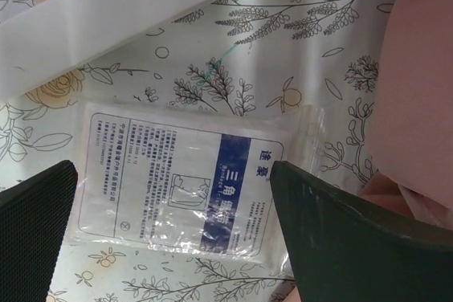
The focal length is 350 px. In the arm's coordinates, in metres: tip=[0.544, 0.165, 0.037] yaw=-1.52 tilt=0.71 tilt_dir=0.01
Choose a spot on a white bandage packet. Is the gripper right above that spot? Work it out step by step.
White bandage packet: pixel (185, 185)
Spot straight below the gripper: (172, 164)
Offset right in the image ≈ 0.004 m
Offset up in the image ≈ -0.010 m
Image right, in the arm's axes = (cos(yaw), sin(yaw)) = (cos(-1.52), sin(-1.52)) = (0.051, -0.999)
Image up, in the arm's axes = (-sin(yaw), cos(yaw)) = (0.999, 0.051)
Move = offset right × image right + offset up × image up = 0.004 × (0.051, -0.999) + (-0.010) × (0.999, 0.051) = (-0.010, -0.005) m
Goal = tip + move = (0.544, 0.165) + (-0.010, -0.005) = (0.534, 0.160) m
Length of the move = √((-0.010)² + (-0.005)²) = 0.011 m
Lined up (within 0.02 m)? 0.011 < 0.02, so yes
